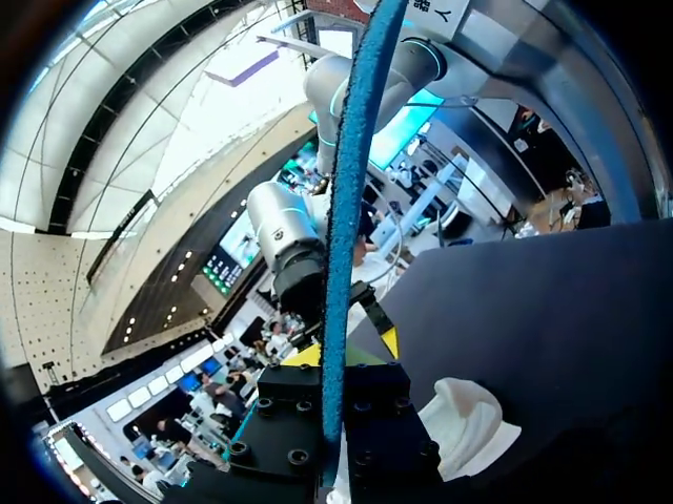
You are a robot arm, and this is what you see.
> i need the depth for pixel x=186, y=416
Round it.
From the viewpoint of this photo, pixel x=186, y=416 is 3.8 m away.
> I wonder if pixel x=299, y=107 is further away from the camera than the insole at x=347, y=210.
yep
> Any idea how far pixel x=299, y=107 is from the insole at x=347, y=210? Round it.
Pixel x=299, y=107 and the insole at x=347, y=210 are 6.3 m apart.
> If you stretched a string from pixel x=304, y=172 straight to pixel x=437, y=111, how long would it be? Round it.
Between pixel x=304, y=172 and pixel x=437, y=111, the distance is 4.9 m.
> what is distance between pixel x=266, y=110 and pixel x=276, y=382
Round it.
The actual distance between pixel x=266, y=110 and pixel x=276, y=382 is close to 5.9 m.
